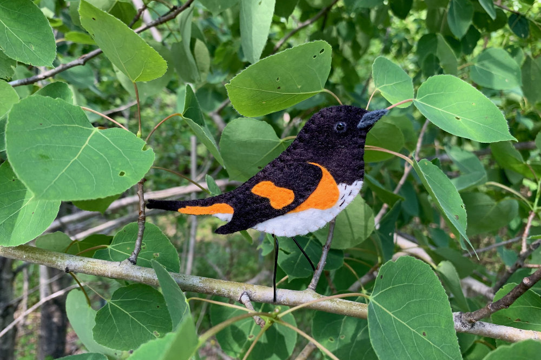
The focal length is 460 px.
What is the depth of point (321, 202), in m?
0.20
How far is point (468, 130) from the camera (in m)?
0.20
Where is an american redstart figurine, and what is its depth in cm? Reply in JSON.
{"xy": [296, 181], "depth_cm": 20.1}
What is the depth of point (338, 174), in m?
0.20
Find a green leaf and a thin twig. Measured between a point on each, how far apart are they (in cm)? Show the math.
Green leaf: pixel (71, 152), depth ~ 17.6 cm
Thin twig: pixel (139, 224), depth ~ 22.5 cm
Difference in the image plane ~ 3.4 cm
Depth difference = 22.5 - 17.6 = 4.9 cm
Straight-line distance = sqrt(difference in the image plane**2 + depth difference**2) = sqrt(3.4**2 + 4.9**2) = 6.0 cm
